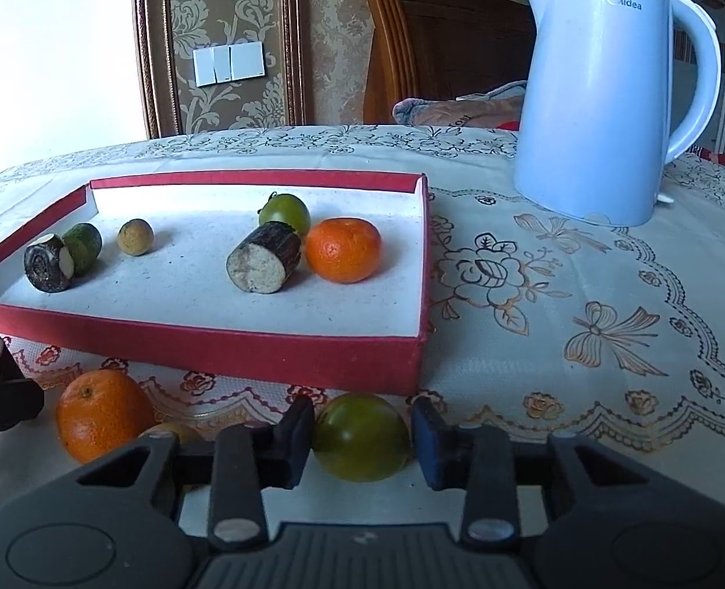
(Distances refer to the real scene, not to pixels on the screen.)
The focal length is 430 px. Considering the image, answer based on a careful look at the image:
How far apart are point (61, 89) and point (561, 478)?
1.044m

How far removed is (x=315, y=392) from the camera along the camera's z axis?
0.187m

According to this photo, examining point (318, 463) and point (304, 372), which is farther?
point (304, 372)

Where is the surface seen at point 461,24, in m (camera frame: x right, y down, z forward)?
(0.325, -0.890, 1.201)

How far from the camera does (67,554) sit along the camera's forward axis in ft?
0.138

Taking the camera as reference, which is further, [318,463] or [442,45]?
[442,45]

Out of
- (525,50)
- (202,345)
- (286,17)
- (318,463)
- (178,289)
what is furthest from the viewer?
(525,50)

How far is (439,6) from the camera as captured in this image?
1.129 m

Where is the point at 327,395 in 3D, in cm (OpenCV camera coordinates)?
(-1.5, 4.4, 18.5)

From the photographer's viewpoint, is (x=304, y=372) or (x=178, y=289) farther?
(x=178, y=289)

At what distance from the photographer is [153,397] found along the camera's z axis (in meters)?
0.182

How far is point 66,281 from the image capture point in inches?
9.73

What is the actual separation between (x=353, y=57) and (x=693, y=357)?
1199 millimetres

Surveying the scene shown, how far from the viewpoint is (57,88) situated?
68.7cm

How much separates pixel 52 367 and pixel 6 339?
61 mm

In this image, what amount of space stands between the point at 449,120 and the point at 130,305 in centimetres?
95.8

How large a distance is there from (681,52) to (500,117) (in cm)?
273.1

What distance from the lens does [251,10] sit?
2.749 ft

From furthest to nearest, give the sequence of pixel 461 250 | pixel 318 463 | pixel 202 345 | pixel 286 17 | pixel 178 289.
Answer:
pixel 286 17, pixel 461 250, pixel 178 289, pixel 202 345, pixel 318 463

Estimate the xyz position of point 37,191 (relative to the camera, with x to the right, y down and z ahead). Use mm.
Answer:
(-444, -142, 458)

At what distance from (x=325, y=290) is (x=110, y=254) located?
181mm

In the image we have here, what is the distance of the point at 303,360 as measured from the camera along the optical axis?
6.88 inches

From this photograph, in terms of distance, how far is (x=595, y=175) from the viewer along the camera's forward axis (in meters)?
0.324
